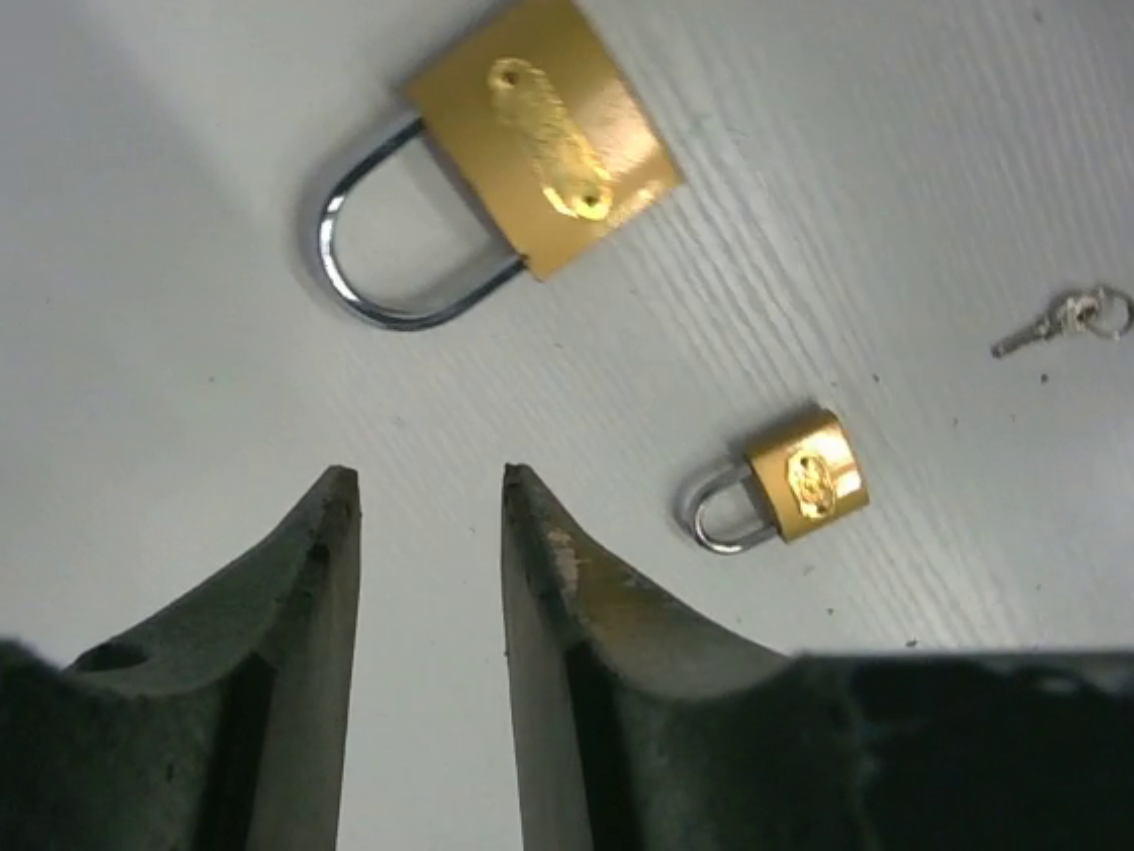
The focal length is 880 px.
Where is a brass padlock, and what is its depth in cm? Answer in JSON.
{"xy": [530, 114], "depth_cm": 23.3}
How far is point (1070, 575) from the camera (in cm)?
31.5
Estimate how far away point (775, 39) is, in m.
0.246
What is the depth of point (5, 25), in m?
0.230
